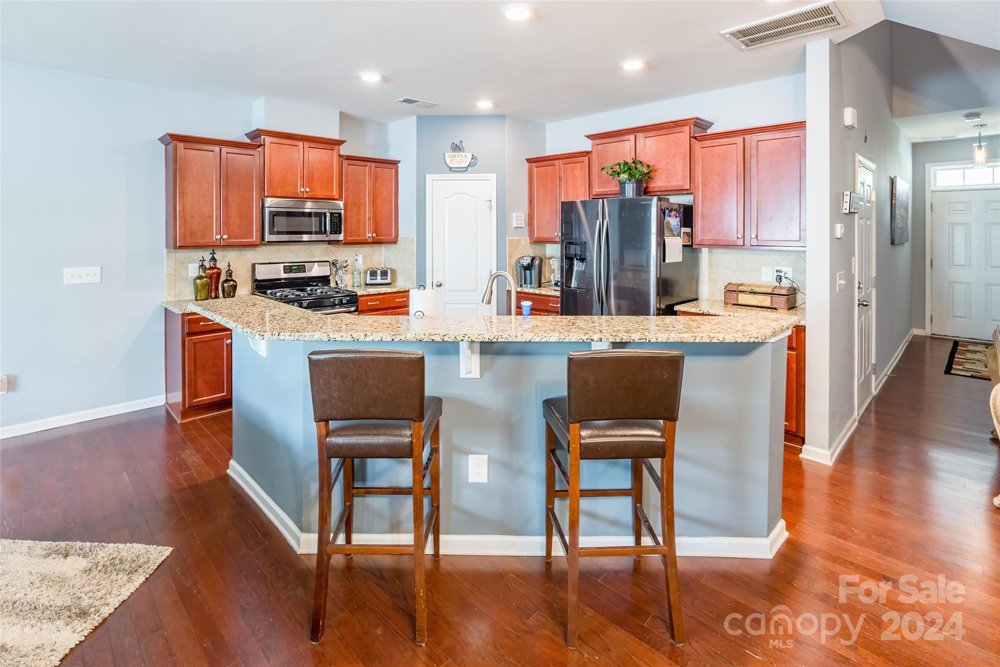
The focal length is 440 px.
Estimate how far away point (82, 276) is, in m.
3.494
